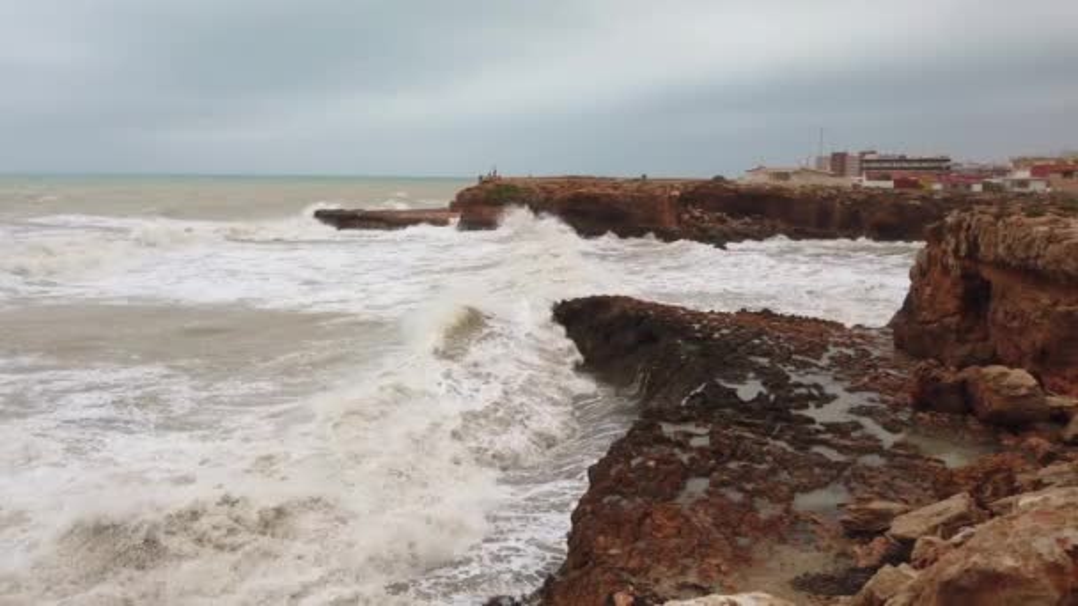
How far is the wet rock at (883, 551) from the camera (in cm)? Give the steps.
Opposite edges: (855, 557), (912, 542)
Physical size: about 35.0 cm
Apparent size = sqrt((912 - 855)^2 + (557 - 542)^2) = 59 px
Focal length: about 850 px
Depth = focal length * physical size / apparent size = 850 * 35.0 / 59 = 504.2 cm
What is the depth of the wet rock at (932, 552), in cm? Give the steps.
Opposite edges: (914, 567), (948, 540)
Physical size: about 21.7 cm
Apparent size = sqrt((948 - 914)^2 + (567 - 540)^2) = 43 px
Depth = focal length * physical size / apparent size = 850 * 21.7 / 43 = 429.0 cm
